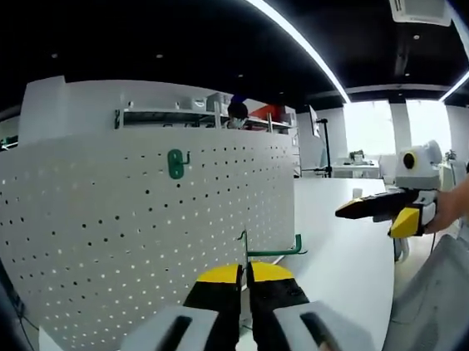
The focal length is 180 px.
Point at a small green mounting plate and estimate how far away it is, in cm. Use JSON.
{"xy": [175, 164], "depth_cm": 25.3}
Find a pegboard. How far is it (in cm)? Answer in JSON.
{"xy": [105, 240], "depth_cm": 17.3}
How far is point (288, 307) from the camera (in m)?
0.054
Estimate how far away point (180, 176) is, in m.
0.261
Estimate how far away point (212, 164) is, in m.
0.305
